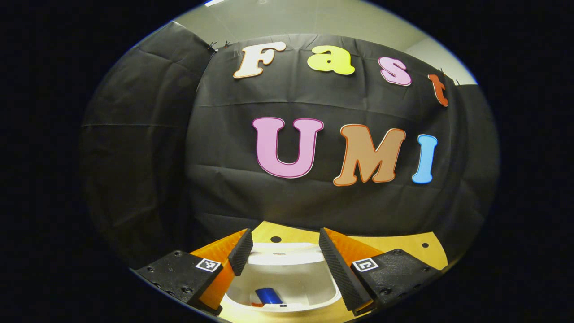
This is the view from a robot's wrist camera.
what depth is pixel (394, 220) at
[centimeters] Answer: 56.1 cm or so.
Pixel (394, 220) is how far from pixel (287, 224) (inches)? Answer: Approximately 24.5 in.
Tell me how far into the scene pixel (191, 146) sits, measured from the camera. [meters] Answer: Approximately 0.670 m.
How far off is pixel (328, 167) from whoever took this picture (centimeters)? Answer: Around 58.9 cm.
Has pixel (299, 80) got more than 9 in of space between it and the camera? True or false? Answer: True
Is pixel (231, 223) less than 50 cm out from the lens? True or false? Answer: False
